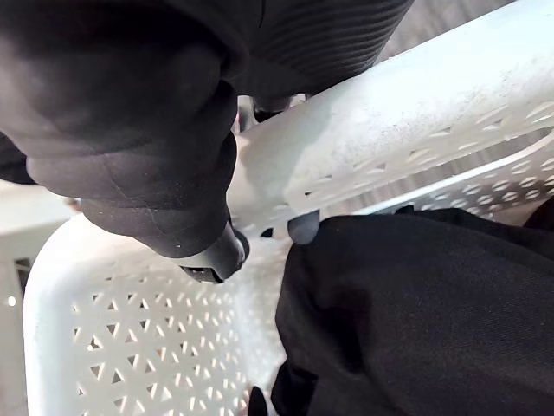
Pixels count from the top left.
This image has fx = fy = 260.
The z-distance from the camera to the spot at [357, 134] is 8.2 cm.
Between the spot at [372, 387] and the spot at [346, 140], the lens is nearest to the spot at [346, 140].
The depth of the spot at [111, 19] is 3.3 cm.
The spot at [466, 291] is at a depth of 11.3 cm.
